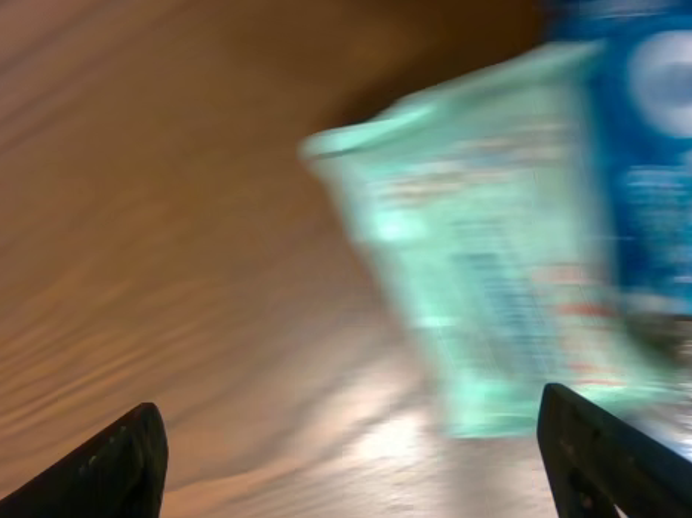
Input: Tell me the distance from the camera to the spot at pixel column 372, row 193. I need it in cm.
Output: 16.0
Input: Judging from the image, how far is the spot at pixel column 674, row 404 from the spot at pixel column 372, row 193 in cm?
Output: 12.1
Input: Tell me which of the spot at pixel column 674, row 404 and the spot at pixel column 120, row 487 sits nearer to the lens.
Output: spot at pixel column 120, row 487
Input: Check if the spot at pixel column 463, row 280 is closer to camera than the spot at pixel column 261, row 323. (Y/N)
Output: Y
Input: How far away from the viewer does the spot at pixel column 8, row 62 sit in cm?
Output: 19.8
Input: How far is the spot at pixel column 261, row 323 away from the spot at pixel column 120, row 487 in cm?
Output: 13.1
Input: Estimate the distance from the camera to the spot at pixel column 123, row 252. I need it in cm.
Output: 21.0
